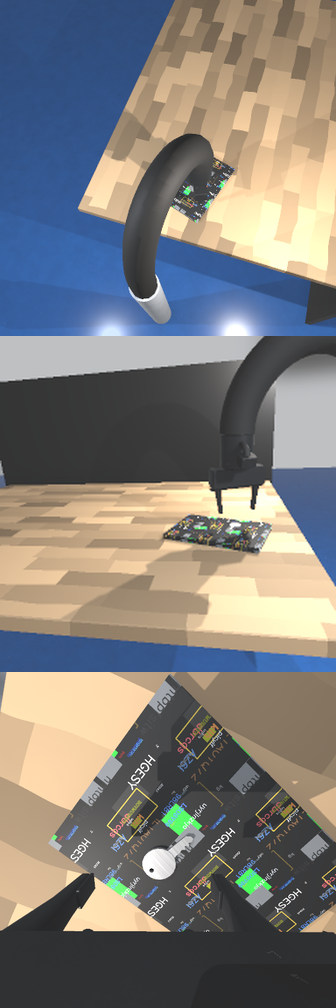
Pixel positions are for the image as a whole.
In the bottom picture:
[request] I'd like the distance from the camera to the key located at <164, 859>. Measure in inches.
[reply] 7in
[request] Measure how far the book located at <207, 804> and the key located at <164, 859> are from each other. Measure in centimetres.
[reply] 6cm
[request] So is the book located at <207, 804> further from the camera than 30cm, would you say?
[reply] no
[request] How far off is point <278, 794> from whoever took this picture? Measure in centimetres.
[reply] 16cm
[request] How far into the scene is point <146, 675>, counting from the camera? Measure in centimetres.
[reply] 15cm
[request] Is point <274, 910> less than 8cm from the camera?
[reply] no
